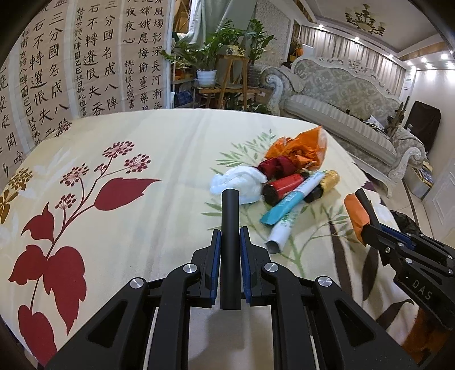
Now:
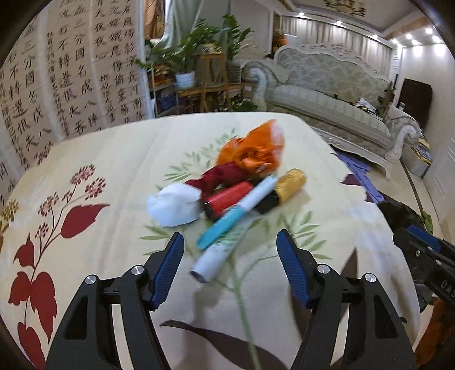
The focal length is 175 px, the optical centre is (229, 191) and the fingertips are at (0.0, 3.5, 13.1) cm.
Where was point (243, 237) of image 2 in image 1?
[297, 219]
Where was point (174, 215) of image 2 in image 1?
[246, 193]
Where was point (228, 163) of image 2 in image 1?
[279, 157]
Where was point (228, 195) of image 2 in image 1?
[286, 182]
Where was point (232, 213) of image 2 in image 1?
[293, 196]
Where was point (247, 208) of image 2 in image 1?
[304, 194]
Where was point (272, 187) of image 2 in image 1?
[319, 181]
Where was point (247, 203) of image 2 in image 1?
[304, 190]
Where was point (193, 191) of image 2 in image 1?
[260, 175]
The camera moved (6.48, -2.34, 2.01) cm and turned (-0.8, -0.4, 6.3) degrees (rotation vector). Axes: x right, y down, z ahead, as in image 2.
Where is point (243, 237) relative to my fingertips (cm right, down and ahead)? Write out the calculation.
Match in image 1: (297, 219)
Lens distortion: small
With the camera's turn undone = (297, 219) rotated by (0.8, 0.4, -6.3) degrees = (301, 209)
Shift in x = 301 - 243 = 58 px
Pixels from centre = 301 - 229 = 72 px
Depth = (focal length * move right - pixels from centre * move ahead) / shift = (175 * 6.48 - 72 * 2.01) / 58 = (1134 - 144.72) / 58 = 989.28 / 58 = 17.1 cm
Right of the camera = (x - centre x) * depth / focal length = (243 - 229) * 17.1 / 175 = 1.4 cm
Down from the camera = (y - centre y) * depth / focal length = (237 - 191) * 17.1 / 175 = 4.5 cm
Offset = (right, down, depth) - fingertips = (1.4, 4.5, 17.1) - (0.0, 3.5, 13.1) = (1.4, 1.0, 4.0) cm
Between the fingers? no
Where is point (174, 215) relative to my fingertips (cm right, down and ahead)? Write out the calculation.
Match in image 1: (246, 193)
Lens distortion: small
With the camera's turn undone = (246, 193) rotated by (0.8, 0.4, -6.3) degrees = (247, 189)
Shift in x = 247 - 174 = 73 px
Pixels from centre = 247 - 229 = 18 px
Depth = (focal length * move right - pixels from centre * move ahead) / shift = (175 * 6.48 - 18 * 2.01) / 73 = (1134 - 36.18) / 73 = 1097.82 / 73 = 15.0 cm
Right of the camera: about -4.9 cm
Down from the camera: about 2.2 cm
Offset = (right, down, depth) - fingertips = (-4.9, 2.2, 15.0) - (0.0, 3.5, 13.1) = (-4.9, -1.3, 1.9) cm
Between the fingers? no
